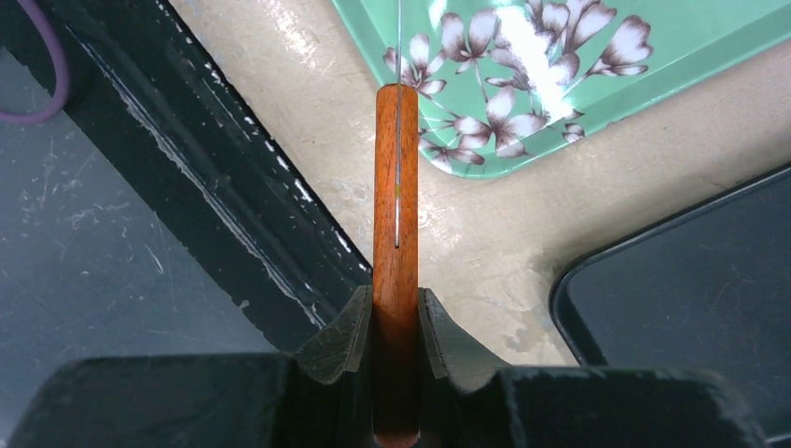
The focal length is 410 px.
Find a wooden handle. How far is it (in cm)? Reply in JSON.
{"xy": [394, 344], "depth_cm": 11.6}
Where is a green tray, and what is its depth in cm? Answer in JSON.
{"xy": [528, 72], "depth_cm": 22.8}
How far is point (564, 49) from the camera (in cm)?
22.0
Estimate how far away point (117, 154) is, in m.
0.285
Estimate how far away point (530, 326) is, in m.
0.300
